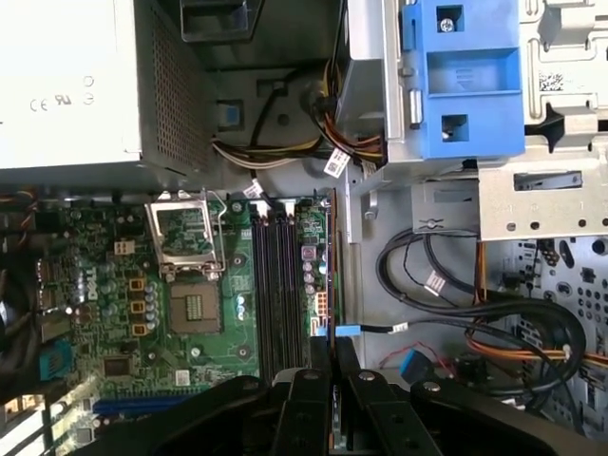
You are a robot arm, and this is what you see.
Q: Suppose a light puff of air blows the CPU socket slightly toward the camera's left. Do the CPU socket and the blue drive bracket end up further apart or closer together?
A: further apart
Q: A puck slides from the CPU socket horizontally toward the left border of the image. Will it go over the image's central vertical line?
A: no
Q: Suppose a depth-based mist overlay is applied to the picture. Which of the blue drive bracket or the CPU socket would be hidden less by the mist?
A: the blue drive bracket
